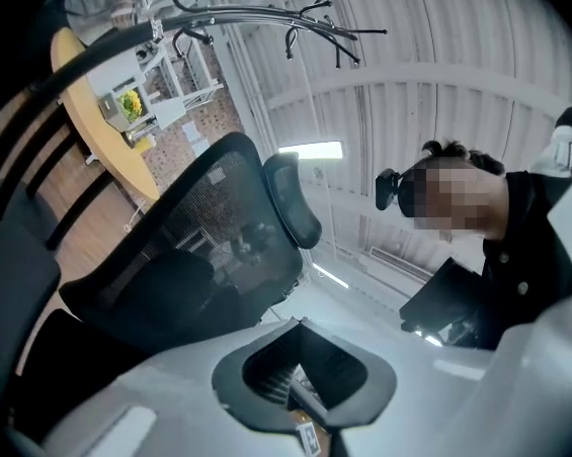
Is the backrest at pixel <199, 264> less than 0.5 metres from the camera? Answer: yes
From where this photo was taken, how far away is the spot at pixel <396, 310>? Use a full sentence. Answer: The distance from the camera to the spot at pixel <396, 310> is 2.36 metres.
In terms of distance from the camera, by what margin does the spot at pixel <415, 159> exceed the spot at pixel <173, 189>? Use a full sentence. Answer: The extra depth of the spot at pixel <415, 159> over the spot at pixel <173, 189> is 0.99 metres.
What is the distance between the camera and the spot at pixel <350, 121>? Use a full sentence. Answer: From the lens, the spot at pixel <350, 121> is about 1.53 metres away.
